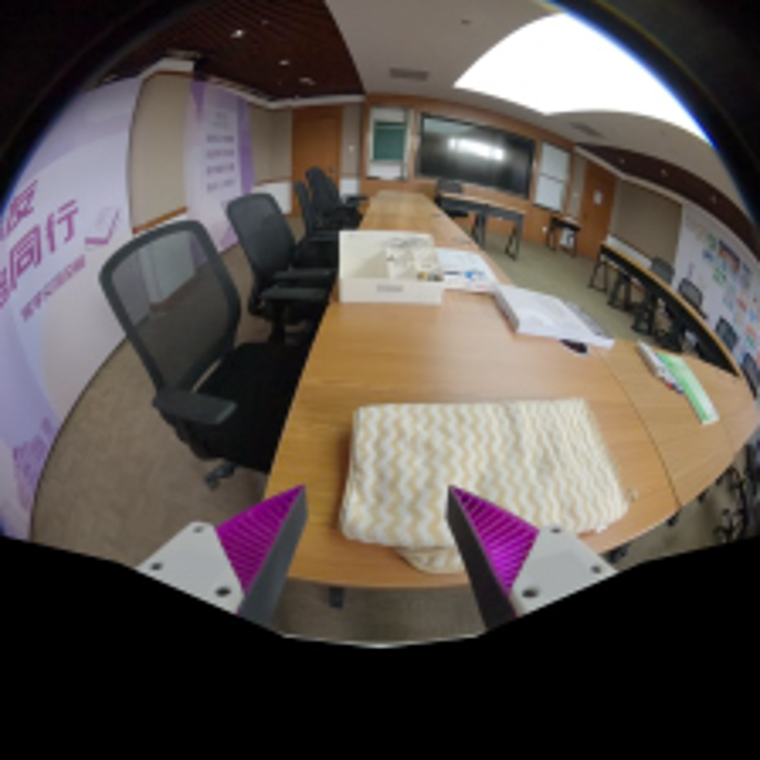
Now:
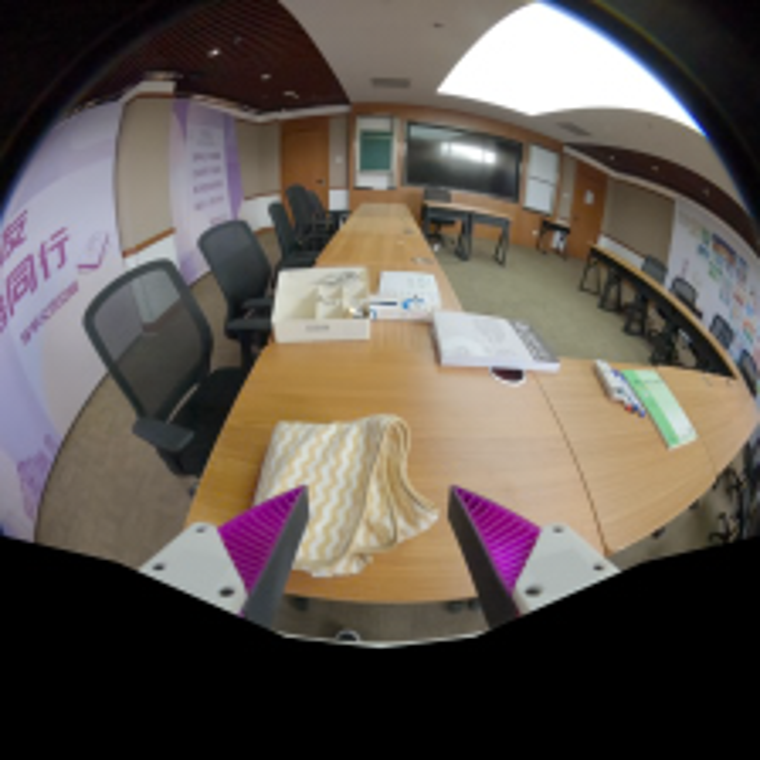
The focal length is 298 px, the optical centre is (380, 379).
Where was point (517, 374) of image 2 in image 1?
[581, 347]
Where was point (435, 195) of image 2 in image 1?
[448, 187]
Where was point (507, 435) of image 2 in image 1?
[591, 400]
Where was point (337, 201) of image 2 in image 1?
[349, 190]
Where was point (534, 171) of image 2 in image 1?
[545, 168]
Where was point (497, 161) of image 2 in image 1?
[507, 157]
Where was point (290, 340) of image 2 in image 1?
[357, 301]
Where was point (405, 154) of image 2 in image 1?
[418, 146]
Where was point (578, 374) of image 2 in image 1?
[627, 353]
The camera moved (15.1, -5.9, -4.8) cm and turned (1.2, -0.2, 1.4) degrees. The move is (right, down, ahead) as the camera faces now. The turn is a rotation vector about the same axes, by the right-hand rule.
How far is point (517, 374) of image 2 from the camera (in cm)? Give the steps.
In image 1: (581, 347)
Lens distortion: too large to triangulate
Depth ≈ 58.5 cm
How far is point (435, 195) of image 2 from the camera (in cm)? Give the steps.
In image 1: (448, 187)
Lens distortion: too large to triangulate
Depth ≈ 414.9 cm
